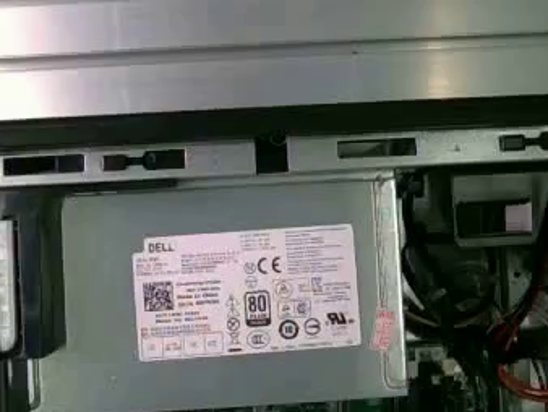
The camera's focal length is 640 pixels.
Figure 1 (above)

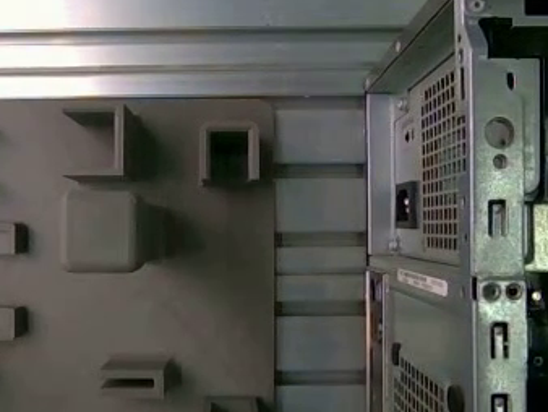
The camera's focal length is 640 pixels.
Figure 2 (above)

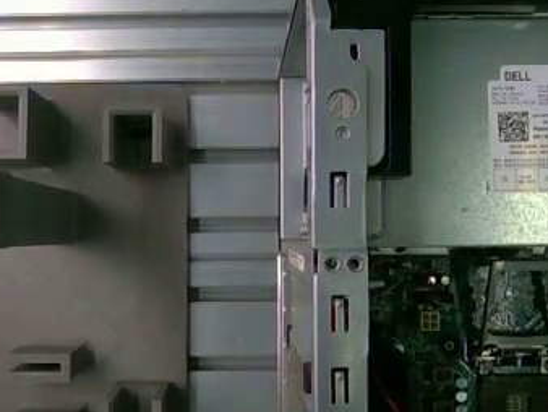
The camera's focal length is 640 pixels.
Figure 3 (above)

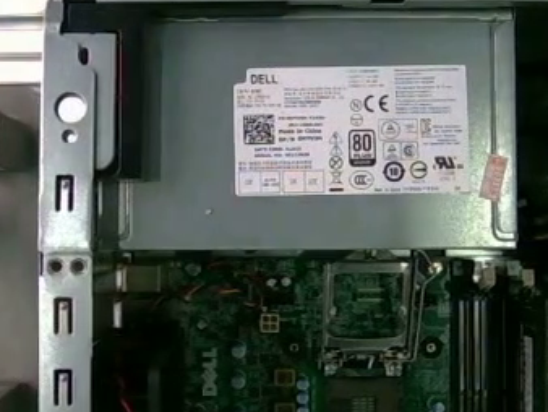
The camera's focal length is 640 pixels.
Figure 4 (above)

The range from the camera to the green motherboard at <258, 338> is 35.0 centimeters.
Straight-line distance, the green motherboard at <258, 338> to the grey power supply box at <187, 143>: 16.8 centimeters.
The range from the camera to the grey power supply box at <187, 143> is 21.2 centimeters.
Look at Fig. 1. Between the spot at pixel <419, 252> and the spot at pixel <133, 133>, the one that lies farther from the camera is the spot at pixel <419, 252>.
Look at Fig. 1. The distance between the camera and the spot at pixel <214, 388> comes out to 22.0 centimeters.
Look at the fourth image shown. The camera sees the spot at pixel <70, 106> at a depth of 19.8 centimeters.
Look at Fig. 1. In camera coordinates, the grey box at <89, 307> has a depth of 21.7 centimeters.
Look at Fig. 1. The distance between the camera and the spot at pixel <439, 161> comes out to 22.1 centimeters.
